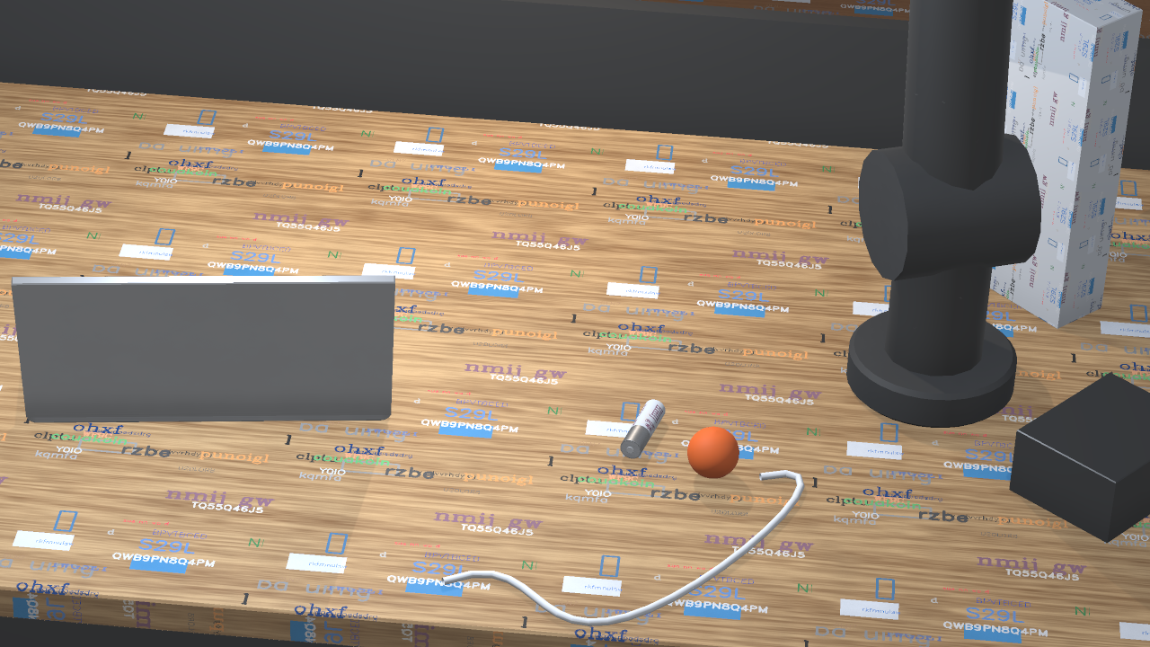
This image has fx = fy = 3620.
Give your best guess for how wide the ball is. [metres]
It's about 0.04 meters across.
